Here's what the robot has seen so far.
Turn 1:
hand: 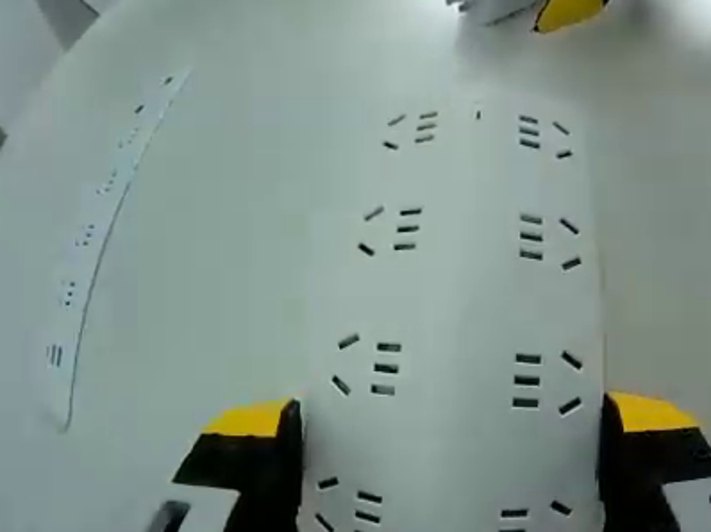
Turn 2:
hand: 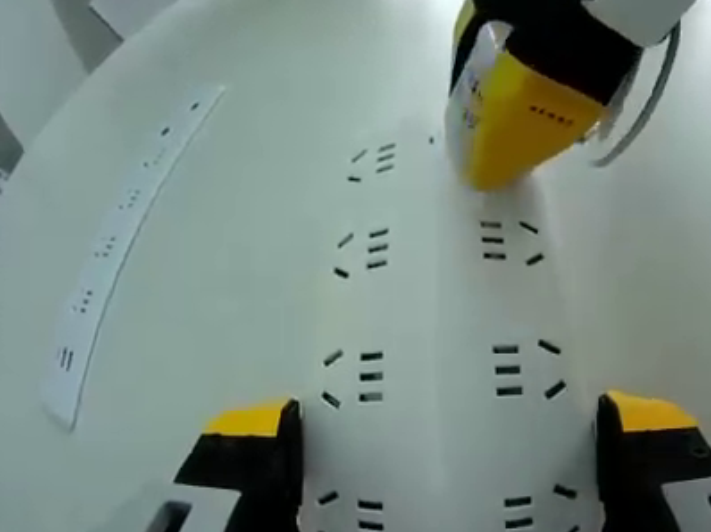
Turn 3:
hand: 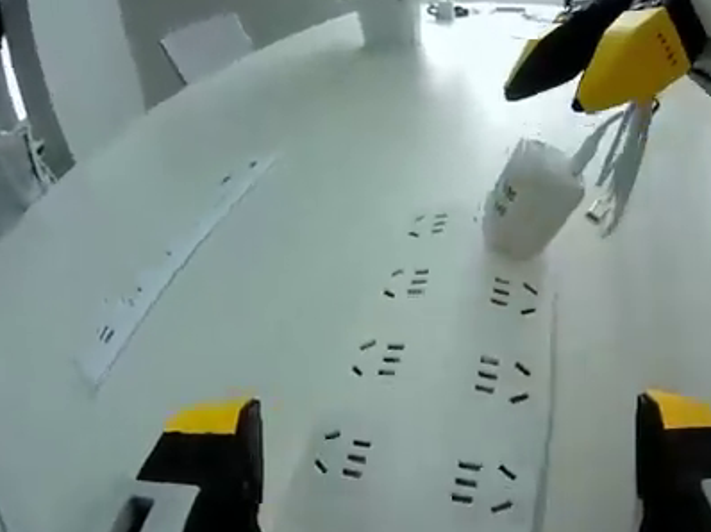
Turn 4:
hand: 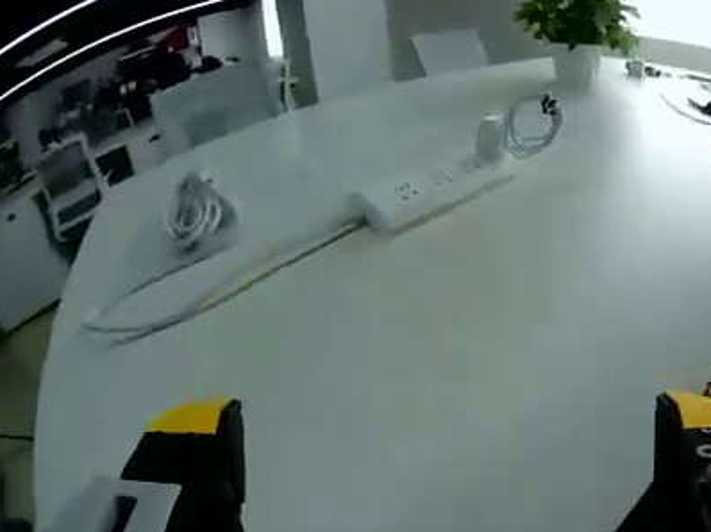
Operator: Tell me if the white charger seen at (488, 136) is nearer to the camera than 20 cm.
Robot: no
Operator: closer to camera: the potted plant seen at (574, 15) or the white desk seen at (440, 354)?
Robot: the white desk
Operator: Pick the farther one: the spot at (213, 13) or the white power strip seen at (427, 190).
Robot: the spot at (213, 13)
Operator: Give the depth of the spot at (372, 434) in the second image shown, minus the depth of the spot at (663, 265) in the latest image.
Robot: -14.2 cm
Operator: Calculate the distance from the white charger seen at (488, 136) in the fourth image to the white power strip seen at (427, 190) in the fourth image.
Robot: 10.1 cm
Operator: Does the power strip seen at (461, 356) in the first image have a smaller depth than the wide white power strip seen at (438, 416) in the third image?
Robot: yes
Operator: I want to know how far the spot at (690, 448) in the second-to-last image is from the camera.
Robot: 5.2 cm
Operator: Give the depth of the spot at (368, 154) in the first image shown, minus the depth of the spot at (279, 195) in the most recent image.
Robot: -38.5 cm
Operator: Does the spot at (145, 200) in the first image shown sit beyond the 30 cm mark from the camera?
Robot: no
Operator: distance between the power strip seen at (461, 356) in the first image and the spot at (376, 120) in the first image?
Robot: 13.4 cm
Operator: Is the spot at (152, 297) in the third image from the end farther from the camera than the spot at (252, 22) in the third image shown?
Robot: no
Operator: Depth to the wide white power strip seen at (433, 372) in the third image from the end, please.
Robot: 9.8 cm
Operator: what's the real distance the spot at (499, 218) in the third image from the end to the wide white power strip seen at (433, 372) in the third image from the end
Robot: 5.9 cm
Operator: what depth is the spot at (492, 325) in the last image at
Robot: 24.7 cm
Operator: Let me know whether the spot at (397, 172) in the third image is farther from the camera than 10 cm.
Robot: yes
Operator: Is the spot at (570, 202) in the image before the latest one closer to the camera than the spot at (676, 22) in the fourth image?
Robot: yes
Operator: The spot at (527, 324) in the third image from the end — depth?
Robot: 9.7 cm
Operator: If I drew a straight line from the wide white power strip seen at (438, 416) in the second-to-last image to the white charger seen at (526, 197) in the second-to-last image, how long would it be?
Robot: 10.2 cm
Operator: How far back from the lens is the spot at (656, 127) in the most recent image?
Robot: 48.6 cm
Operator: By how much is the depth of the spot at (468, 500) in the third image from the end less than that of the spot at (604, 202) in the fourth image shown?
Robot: 25.5 cm
